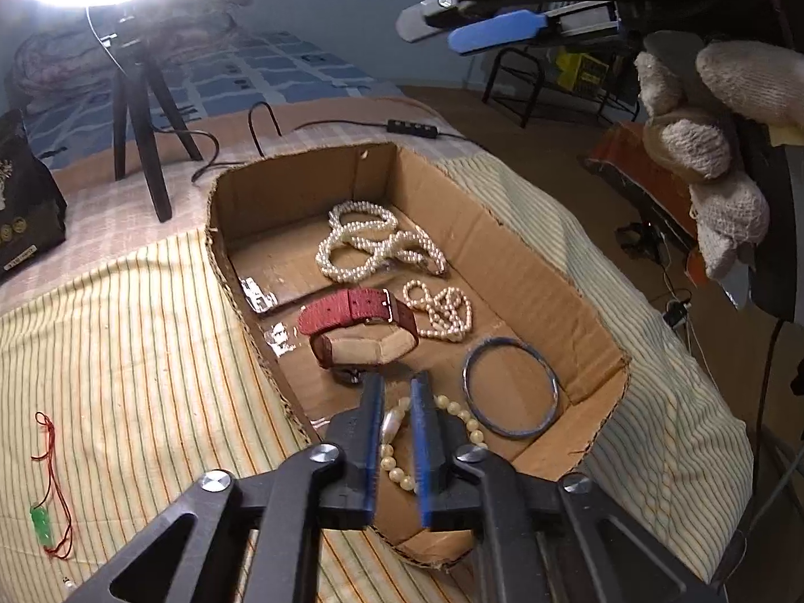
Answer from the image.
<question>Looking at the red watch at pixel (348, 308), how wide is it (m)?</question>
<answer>0.06 m or so.</answer>
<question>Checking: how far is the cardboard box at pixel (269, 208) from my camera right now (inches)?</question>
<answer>10 in.</answer>
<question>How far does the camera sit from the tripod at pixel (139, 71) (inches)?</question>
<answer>Looks like 8 in.</answer>
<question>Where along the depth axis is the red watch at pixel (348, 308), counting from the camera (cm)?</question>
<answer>The red watch at pixel (348, 308) sits about 17 cm away.</answer>
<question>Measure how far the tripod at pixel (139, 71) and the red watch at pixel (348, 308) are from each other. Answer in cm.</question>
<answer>roughly 29 cm</answer>
